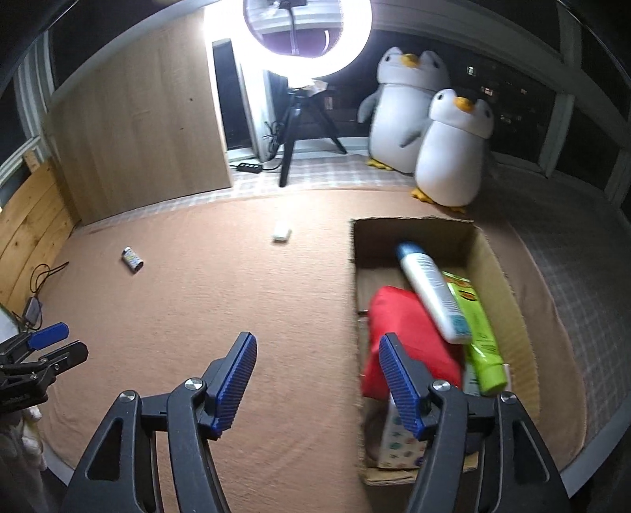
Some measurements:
Prompt: 0.75 meters — is the point at (427, 148) closer than that to the camera? True or false?
Response: true

Prompt: Identify the one closer to the camera: the point at (119, 366) or the point at (395, 362).
Response: the point at (395, 362)

Prompt: Less than 0.05 meters from the camera: is that where the point at (404, 387) is? True or false?
Response: false

